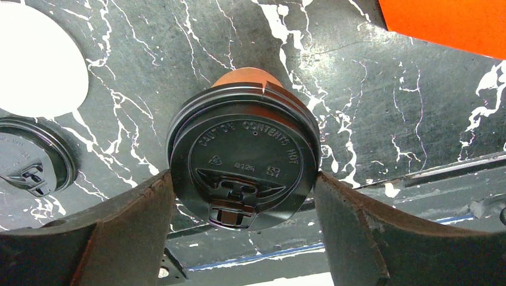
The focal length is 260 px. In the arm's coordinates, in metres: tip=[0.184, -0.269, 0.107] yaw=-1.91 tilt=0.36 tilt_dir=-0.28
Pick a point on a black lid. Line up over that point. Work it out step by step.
Black lid: pixel (243, 142)
Where the gripper would land: (244, 176)
Offset right in the picture ≈ 0.000 m
Offset up in the picture ≈ 0.028 m
Picture right, in the arm's axes = (cos(yaw), sin(yaw)) = (cos(-1.91), sin(-1.91)) = (-0.333, -0.943)
Picture up, in the arm's axes = (-sin(yaw), cos(yaw)) = (0.943, -0.333)
Move = offset right · picture right + offset up · picture up = 0.000 · (-0.333, -0.943) + 0.028 · (0.943, -0.333) = (0.026, -0.009) m
Goal = tip + move = (0.184, -0.269) + (0.026, -0.009) = (0.210, -0.278) m
Distance to move = √(0.026² + (-0.009)²) = 0.028 m
Lined up already (within 0.02 m)? 0.028 ≥ 0.02, so no
